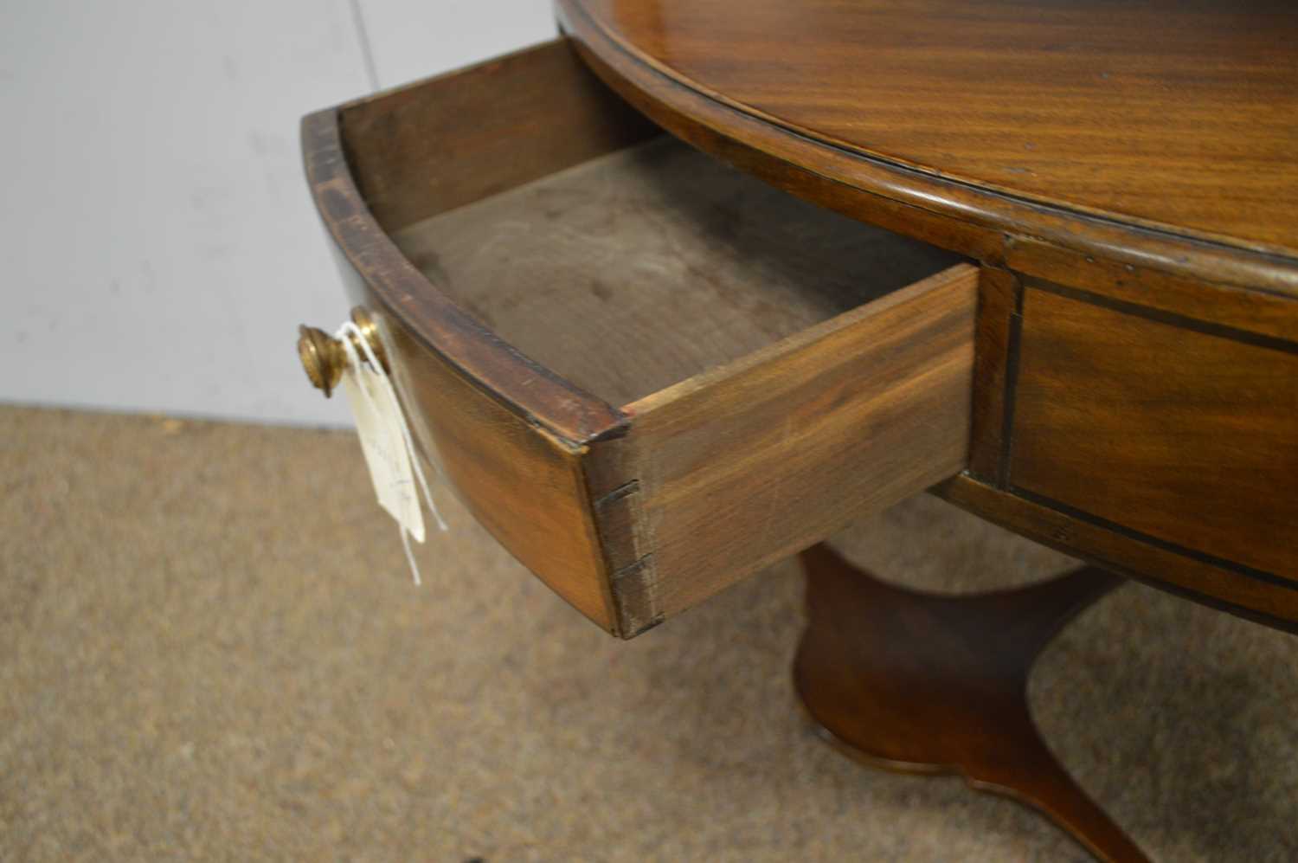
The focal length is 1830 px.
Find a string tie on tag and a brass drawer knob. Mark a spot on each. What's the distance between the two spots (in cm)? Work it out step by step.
String tie on tag: pixel (375, 447), depth ≈ 94.6 cm
Brass drawer knob: pixel (332, 352), depth ≈ 89.7 cm
Gap across the image ≈ 5.0 cm
Depth gap = 94.6 − 89.7 = 4.9 cm
Distance = √(gap across the image² + depth gap²) = √(5.0² + 4.9²) = 7.0 cm
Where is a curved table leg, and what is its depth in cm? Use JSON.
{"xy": [947, 685], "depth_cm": 131.9}
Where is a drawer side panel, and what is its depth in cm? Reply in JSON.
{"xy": [796, 441], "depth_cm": 79.4}
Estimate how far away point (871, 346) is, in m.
0.79
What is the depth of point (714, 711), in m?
1.35
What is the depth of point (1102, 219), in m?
0.75
